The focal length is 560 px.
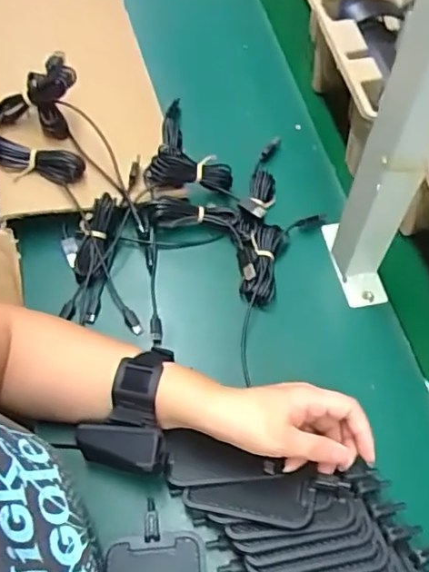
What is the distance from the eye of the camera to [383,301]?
55.4 cm

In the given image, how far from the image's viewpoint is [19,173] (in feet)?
1.886

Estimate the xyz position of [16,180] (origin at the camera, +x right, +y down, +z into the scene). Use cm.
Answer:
(-19.5, -10.4, 56.9)

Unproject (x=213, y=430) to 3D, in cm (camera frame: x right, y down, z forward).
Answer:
(-0.1, 11.2, 43.0)

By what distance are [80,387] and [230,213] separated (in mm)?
234

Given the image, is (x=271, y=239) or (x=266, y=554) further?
(x=271, y=239)

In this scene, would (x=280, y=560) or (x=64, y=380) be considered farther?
(x=64, y=380)

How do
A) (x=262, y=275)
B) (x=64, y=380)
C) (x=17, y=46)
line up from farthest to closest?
(x=17, y=46), (x=262, y=275), (x=64, y=380)

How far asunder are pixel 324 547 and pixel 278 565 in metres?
0.036

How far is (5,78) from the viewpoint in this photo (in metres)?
0.768

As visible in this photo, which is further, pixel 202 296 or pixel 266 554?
pixel 202 296

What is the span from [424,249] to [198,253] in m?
0.242

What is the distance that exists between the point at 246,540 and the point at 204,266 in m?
0.270

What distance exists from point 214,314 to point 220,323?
1.1cm

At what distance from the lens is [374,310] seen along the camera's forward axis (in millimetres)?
544

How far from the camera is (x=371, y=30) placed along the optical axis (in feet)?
2.075

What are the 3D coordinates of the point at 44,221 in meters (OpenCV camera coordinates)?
(-0.172, -0.066, 0.583)

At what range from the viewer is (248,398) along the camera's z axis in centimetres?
42.7

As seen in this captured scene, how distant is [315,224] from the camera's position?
1.929 feet

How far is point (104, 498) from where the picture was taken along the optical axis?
0.454m

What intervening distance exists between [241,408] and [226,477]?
0.063m

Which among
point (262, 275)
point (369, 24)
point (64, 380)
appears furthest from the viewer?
point (369, 24)

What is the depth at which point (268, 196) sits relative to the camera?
2.007 feet
